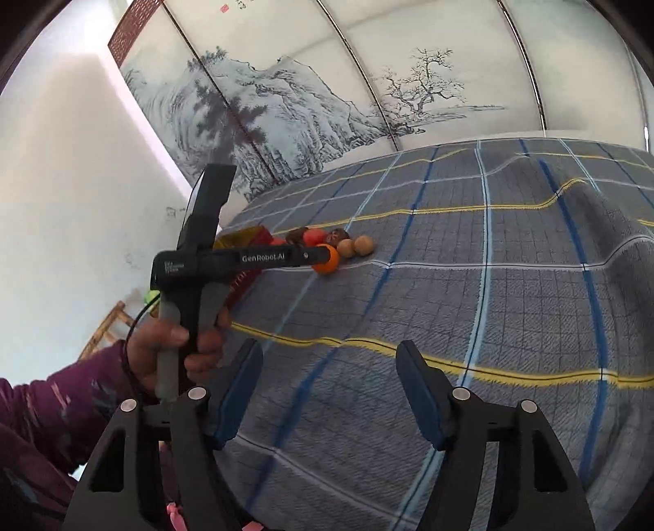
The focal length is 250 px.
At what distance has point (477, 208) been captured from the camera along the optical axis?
0.879 feet

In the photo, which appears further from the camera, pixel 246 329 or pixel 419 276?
pixel 246 329

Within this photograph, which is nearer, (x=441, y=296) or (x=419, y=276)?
(x=441, y=296)

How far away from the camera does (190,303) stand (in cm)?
18.0

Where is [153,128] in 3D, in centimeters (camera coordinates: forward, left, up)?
(86.7, 87.7, 74.9)

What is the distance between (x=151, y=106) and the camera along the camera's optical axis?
77.2 centimetres

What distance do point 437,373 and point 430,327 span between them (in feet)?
0.357

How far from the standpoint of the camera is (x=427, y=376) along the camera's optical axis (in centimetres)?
8.2

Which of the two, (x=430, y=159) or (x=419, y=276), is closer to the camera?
(x=419, y=276)

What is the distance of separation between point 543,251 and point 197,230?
0.309 meters

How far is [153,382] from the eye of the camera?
18.1cm

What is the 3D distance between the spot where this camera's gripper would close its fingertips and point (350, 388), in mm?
68

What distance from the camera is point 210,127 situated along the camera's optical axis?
2.700ft

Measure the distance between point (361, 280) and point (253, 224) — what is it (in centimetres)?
46.8

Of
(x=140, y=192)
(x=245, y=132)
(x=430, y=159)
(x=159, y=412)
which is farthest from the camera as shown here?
(x=140, y=192)

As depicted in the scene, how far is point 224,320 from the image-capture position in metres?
0.212

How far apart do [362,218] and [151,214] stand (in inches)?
45.14

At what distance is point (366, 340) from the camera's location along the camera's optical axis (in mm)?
204

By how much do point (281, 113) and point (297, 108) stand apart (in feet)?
0.215

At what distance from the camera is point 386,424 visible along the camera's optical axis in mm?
143

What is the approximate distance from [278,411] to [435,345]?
0.448ft

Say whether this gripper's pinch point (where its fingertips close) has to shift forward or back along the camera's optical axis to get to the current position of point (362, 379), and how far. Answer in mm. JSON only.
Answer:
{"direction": "forward", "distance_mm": 47}

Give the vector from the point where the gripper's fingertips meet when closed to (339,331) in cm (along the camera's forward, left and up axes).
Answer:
(9.6, -0.9, -1.4)

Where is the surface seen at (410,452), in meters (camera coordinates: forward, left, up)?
(0.121, -0.051, -0.108)

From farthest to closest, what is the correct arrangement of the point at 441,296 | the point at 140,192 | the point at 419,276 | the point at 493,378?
the point at 140,192
the point at 419,276
the point at 441,296
the point at 493,378

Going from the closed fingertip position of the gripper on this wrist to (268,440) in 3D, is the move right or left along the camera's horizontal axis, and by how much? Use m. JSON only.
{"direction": "left", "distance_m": 0.049}

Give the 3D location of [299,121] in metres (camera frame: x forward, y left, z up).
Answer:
(0.739, 0.099, 0.533)
